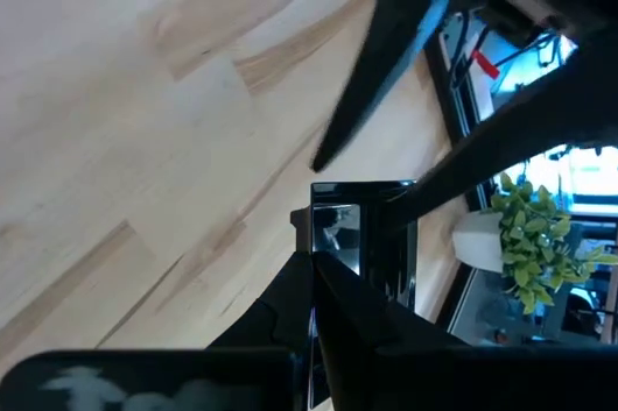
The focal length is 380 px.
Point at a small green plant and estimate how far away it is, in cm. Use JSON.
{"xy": [543, 263], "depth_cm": 46.7}
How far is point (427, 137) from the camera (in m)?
0.489
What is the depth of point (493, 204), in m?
0.503
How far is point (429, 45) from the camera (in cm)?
46.4
